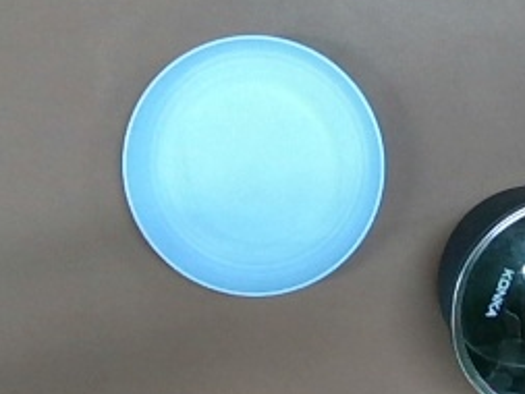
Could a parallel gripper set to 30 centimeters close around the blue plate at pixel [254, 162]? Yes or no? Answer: yes
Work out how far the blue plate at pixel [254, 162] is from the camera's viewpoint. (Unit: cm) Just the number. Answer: 62.9
